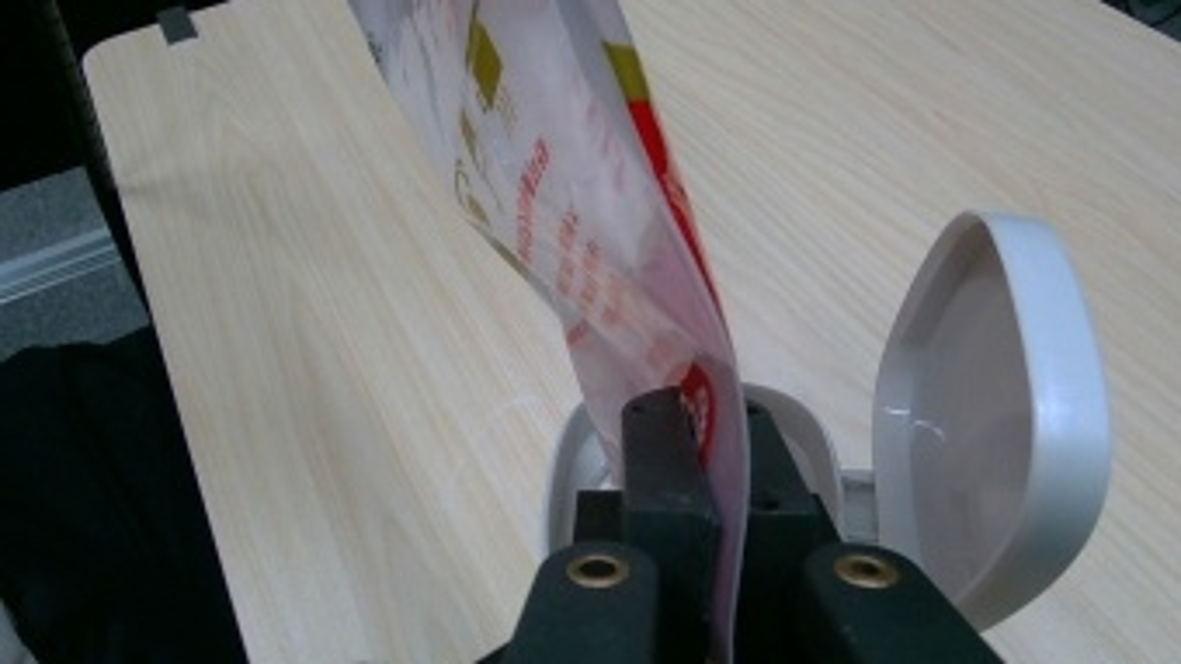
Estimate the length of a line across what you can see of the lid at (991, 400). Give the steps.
Actual span ≈ 7.2 cm
Edges: (991, 217), (991, 624)
Span in pixels = 624 − 217 = 407 px
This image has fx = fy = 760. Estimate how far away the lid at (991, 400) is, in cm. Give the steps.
Depth = focal length × actual span ÷ span in pixels = 760 × 7.2 ÷ 407 = 13.4 cm
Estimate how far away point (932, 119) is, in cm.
42.7
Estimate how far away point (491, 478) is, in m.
0.313
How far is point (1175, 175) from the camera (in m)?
0.393
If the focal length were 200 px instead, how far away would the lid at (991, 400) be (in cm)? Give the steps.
Depth = focal length × actual span ÷ span in pixels = 200 × 7.2 ÷ 407 = 3.5 cm
